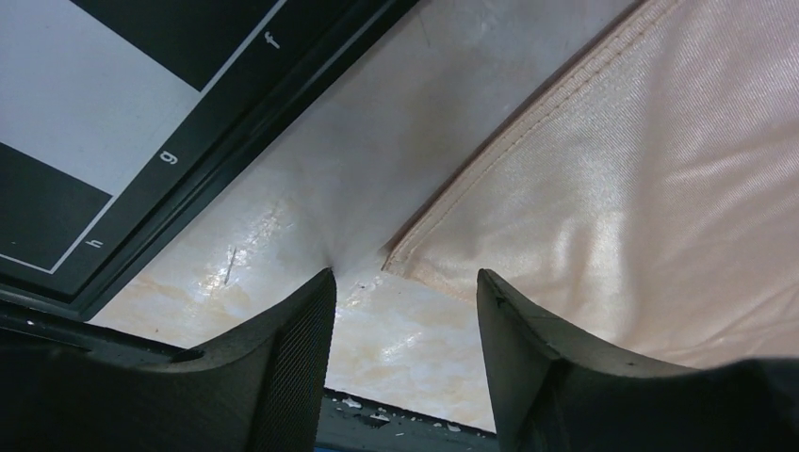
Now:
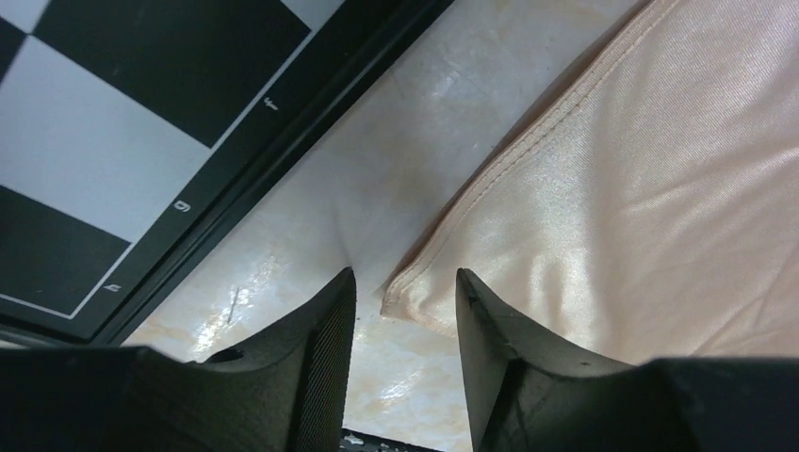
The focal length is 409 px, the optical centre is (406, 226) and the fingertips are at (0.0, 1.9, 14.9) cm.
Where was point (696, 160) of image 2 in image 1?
[773, 123]
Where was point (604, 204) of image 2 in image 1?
[651, 165]
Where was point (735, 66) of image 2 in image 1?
out of view
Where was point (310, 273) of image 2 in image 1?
[313, 237]
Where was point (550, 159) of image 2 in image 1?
[594, 109]
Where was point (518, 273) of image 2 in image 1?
[543, 237]
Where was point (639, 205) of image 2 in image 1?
[693, 170]
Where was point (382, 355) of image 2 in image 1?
[385, 324]
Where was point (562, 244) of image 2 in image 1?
[596, 207]
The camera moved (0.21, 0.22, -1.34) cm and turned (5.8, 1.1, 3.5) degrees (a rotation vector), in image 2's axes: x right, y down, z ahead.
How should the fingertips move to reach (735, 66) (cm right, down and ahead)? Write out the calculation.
Match in image 1: out of view, so can't triangulate
Estimated depth ≈ 12.9 cm
Right of the camera ≈ 10.6 cm
Down from the camera ≈ -5.1 cm
Offset = (right, down, depth) - fingertips = (10.6, -5.1, 12.9) - (0.0, 1.9, 14.9) = (10.6, -7.0, -2.0) cm
Between the fingers? no
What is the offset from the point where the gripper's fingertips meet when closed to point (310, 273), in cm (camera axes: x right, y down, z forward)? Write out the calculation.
Match in image 1: (313, 237)
Lens distortion: small
Corrected for the turn = (313, 237) rotated by (-5.8, -1.1, -3.5) degrees = (306, 285)
Shift in y = 285 - 273 = 12 px
Pixels from centre = 285 - 226 = 59 px
Depth = (focal length · move down - pixels from centre · move ahead) / shift = (409 · 0.22 - 59 · (-1.34)) / 12 = (89.98 - (-79.06)) / 12 = 169.04 / 12 = 14.1 cm
Right of the camera = (x - centre x) · depth / focal length = (310 - 406) · 14.1 / 409 = -3.3 cm
Down from the camera = (y - centre y) · depth / focal length = (273 - 226) · 14.1 / 409 = 1.6 cm
Offset = (right, down, depth) - fingertips = (-3.3, 1.6, 14.1) - (0.0, 1.9, 14.9) = (-3.3, -0.3, -0.8) cm
Between the fingers? maybe
